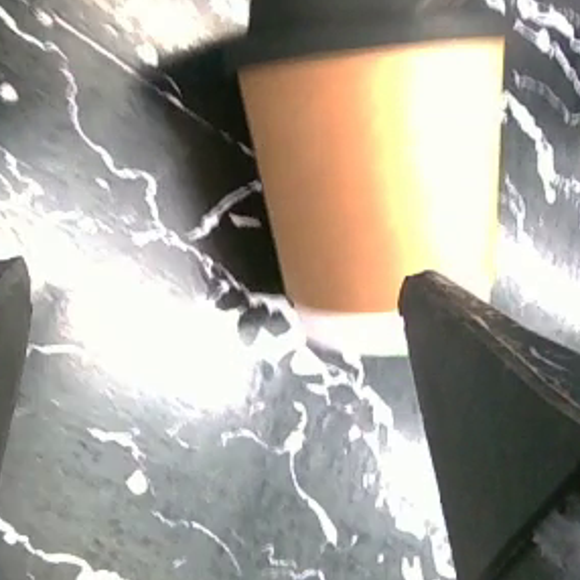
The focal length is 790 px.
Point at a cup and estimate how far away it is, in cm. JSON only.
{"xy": [372, 92], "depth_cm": 20.9}
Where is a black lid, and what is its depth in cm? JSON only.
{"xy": [303, 15], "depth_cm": 21.7}
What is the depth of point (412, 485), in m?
0.295
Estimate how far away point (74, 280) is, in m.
0.243
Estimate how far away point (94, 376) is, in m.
0.243
